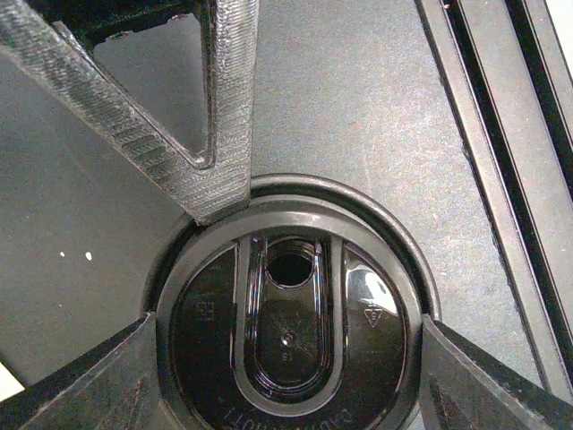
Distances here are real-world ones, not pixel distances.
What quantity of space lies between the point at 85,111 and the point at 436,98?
0.171m

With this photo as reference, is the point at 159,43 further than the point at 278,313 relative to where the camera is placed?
Yes

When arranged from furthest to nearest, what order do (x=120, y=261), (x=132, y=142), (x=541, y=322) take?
(x=120, y=261), (x=541, y=322), (x=132, y=142)

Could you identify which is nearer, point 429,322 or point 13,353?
point 429,322

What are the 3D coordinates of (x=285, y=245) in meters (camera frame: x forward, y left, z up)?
(0.093, 0.001, -0.007)

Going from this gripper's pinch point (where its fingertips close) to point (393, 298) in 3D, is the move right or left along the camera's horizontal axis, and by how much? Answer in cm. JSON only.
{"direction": "right", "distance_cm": 2.6}

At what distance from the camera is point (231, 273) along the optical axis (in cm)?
8.9

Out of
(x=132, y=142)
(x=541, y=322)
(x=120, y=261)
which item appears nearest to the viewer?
(x=132, y=142)

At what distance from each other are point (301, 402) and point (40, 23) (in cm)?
9.6

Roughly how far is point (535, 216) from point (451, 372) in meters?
0.143

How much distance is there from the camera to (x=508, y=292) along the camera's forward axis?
184 millimetres

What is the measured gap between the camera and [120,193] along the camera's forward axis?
20.6 cm

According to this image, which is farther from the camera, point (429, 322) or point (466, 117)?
point (466, 117)

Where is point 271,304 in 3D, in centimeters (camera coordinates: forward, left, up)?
(9.2, 0.4, -2.3)

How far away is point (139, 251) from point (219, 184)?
14.1 cm

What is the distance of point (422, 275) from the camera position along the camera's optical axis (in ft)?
0.329

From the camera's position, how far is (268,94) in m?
0.195

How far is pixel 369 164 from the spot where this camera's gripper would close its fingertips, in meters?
0.121

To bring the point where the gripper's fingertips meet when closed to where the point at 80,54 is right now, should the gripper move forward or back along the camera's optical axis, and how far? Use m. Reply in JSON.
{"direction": "back", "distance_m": 0.030}

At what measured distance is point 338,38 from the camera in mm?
189

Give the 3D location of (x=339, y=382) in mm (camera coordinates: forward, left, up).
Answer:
(87, -13, -41)

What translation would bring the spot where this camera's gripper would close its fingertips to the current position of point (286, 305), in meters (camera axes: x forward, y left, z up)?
(-0.004, 0.001, 0.010)

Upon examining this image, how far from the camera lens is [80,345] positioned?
21.2 cm

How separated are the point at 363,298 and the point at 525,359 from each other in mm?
154

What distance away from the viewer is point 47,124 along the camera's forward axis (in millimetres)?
210

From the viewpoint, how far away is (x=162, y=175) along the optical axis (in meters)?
0.082

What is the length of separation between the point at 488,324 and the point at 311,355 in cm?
14.1
